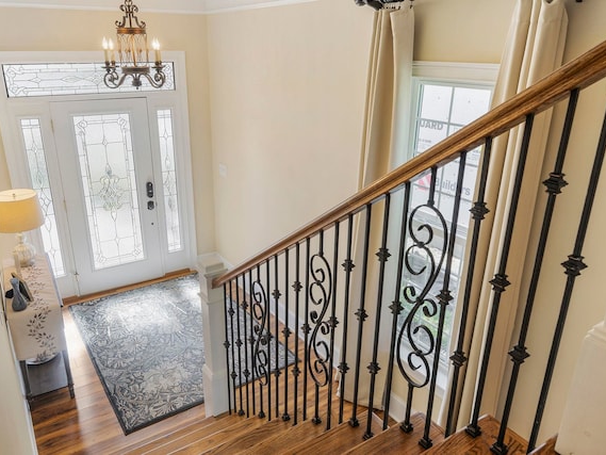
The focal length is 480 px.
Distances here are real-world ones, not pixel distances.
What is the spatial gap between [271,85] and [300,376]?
271cm

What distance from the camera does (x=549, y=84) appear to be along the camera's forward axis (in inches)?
43.1

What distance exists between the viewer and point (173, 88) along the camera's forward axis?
5.49 m

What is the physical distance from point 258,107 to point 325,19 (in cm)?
133

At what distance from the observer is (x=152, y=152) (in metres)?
5.61

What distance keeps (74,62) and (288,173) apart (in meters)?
2.52

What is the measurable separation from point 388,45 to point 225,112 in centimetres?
286

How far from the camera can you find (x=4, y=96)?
4572mm

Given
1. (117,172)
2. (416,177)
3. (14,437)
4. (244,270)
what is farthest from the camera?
(117,172)

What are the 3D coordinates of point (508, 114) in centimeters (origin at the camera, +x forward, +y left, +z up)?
(118, -50, 27)

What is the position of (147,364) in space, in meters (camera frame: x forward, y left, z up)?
(4.49, 1.48, -1.30)

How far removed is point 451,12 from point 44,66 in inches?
158

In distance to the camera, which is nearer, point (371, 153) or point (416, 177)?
point (416, 177)

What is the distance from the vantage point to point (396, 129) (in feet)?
10.1

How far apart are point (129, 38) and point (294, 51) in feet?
4.61

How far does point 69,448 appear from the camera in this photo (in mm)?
3533

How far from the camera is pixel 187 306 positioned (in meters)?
5.47

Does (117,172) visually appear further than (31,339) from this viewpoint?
Yes

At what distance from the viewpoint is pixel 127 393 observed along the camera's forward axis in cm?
412

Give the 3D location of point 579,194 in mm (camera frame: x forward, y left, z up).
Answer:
(2258, -1281, 153)

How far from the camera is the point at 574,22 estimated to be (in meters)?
2.17

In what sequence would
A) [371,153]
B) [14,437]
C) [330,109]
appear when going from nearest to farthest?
1. [14,437]
2. [371,153]
3. [330,109]

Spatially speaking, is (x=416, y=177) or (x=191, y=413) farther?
(x=191, y=413)
